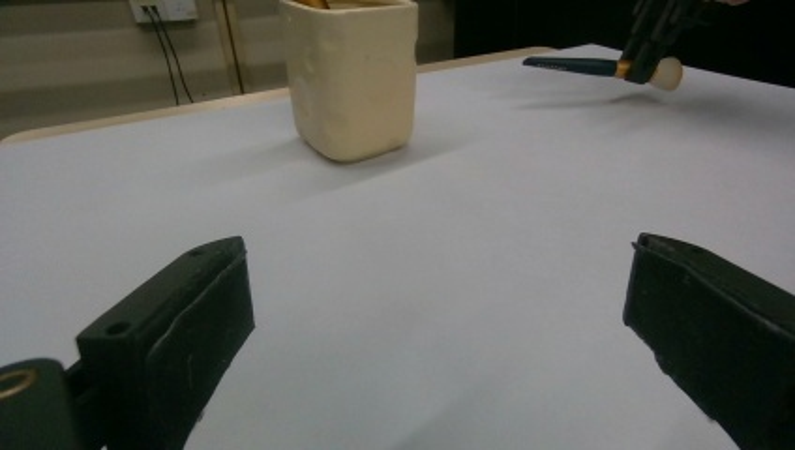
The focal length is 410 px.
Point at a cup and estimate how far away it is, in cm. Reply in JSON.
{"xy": [349, 42], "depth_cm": 26.1}
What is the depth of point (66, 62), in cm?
109.9
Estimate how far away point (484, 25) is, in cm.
141.7
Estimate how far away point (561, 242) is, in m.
0.242
